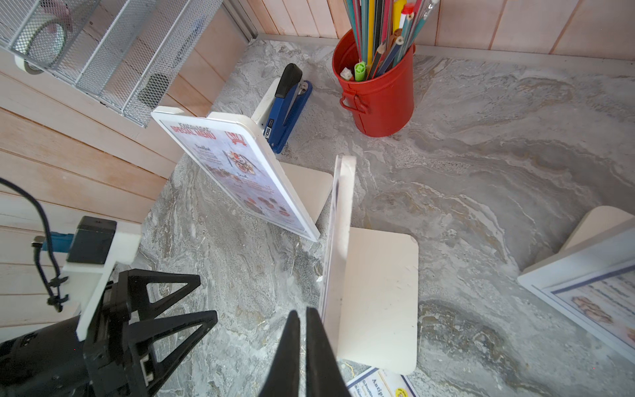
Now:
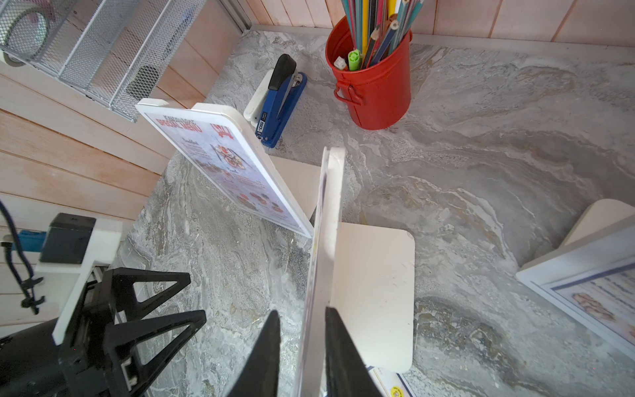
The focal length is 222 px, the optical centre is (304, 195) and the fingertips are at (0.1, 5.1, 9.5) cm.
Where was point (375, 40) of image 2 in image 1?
[381, 53]
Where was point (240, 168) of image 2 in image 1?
[250, 173]
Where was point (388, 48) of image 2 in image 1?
[393, 60]
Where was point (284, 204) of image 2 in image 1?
[292, 208]
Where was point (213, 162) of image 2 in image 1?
[224, 167]
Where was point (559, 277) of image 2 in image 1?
[559, 281]
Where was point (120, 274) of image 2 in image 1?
[135, 275]
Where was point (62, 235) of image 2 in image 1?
[87, 237]
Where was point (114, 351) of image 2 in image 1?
[134, 347]
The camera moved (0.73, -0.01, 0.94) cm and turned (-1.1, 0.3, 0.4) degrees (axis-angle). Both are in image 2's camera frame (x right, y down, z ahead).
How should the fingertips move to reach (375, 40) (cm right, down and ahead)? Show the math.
Same point in image 1: (381, 53)
Lens distortion: small
Without the rotation = (381, 53) rotated by (1.1, -0.3, -0.4) degrees = (380, 47)
Shift in y = 47 - 40 = 7 px, too small to triangulate
Depth: about 22.2 cm
Right of the camera: about 7.1 cm
Down from the camera: about -14.6 cm
From the fingertips = (right, down, depth) - fingertips = (7.1, -14.6, 22.2) - (0.1, 5.1, 9.5) = (7.0, -19.7, 12.7) cm
Between the fingers? no
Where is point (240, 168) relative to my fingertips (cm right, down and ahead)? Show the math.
Same point in image 1: (250, 173)
Lens distortion: small
Without the rotation = (250, 173) rotated by (1.1, -0.3, -0.4) degrees = (248, 169)
Shift in x = 248 - 240 = 8 px, too small to triangulate
Depth: about 23.8 cm
Right of the camera = (x - centre x) * depth / focal length = (240 - 304) * 23.8 / 222 = -6.9 cm
Down from the camera = (y - centre y) * depth / focal length = (168 - 195) * 23.8 / 222 = -2.9 cm
From the fingertips = (right, down, depth) - fingertips = (-6.9, -2.9, 23.8) - (0.1, 5.1, 9.5) = (-7.0, -8.0, 14.3) cm
Between the fingers? no
